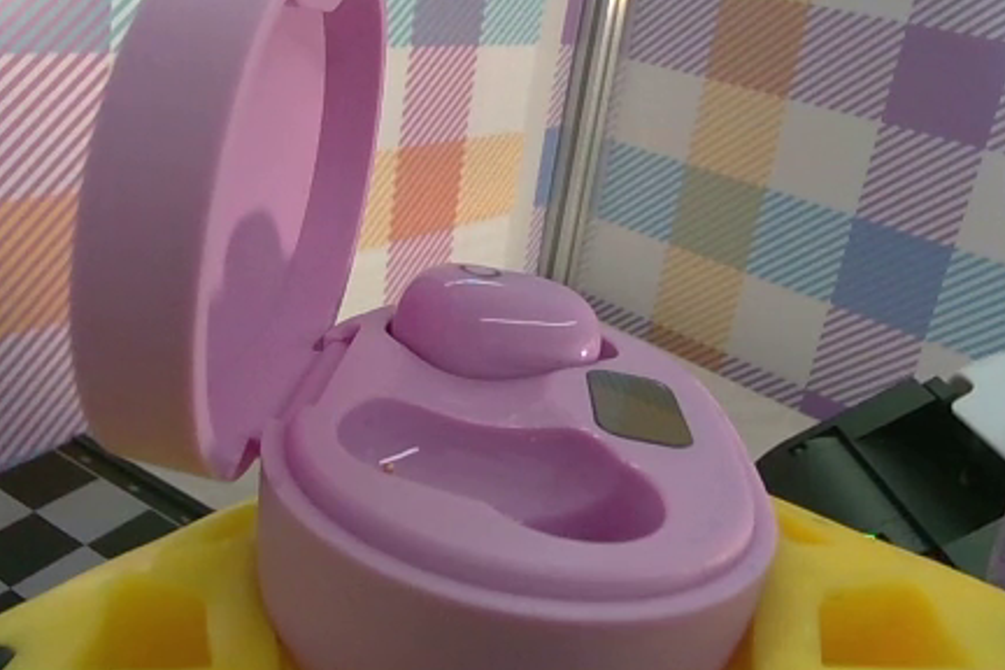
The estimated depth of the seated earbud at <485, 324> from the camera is 3 inches.
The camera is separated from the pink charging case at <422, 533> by 2 inches.
